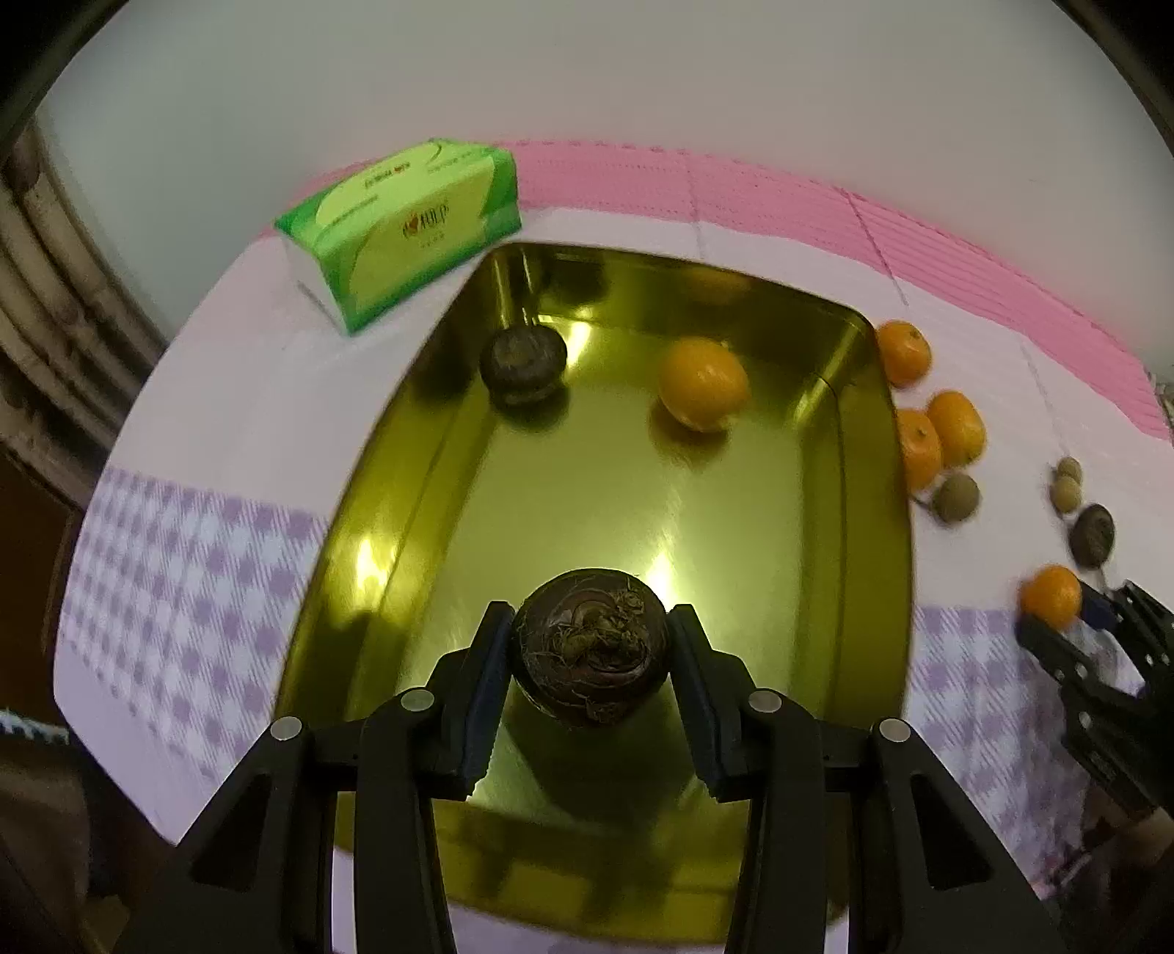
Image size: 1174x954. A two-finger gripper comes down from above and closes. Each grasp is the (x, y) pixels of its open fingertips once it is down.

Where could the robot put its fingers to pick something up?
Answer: [[631, 380], [762, 425]]

